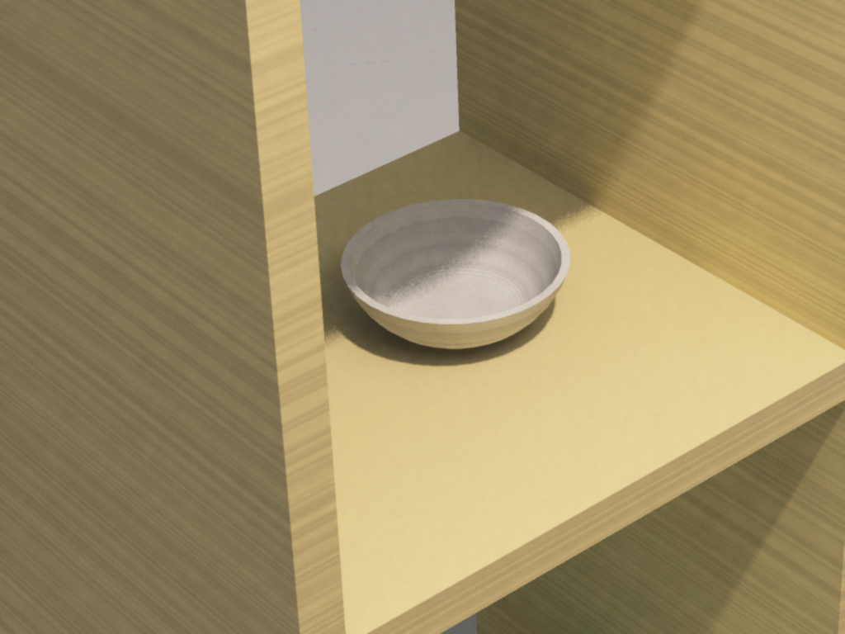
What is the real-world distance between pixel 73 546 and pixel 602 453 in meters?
0.18

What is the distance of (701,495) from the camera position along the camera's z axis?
0.99 m

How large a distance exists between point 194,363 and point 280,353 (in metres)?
0.05

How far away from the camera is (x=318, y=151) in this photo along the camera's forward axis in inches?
62.92

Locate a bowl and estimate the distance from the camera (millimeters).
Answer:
[455, 271], 934 millimeters

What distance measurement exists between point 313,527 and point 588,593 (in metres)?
0.36

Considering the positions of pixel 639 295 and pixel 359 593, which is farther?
pixel 639 295

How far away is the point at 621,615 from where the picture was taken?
1072 millimetres

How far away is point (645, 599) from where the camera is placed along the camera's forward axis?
1053mm

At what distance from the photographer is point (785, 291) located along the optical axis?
906 millimetres

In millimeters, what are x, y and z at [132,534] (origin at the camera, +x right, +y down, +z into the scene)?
(-93, 69, 828)

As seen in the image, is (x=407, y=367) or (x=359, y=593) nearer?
(x=359, y=593)

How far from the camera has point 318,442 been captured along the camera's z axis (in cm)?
72.9

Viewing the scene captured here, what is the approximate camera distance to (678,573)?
1.03 metres

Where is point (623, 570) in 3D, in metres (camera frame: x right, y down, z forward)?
(0.082, 0.103, 1.058)

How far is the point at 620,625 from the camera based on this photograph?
1076 millimetres

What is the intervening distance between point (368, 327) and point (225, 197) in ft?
0.75

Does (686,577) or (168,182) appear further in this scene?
(686,577)
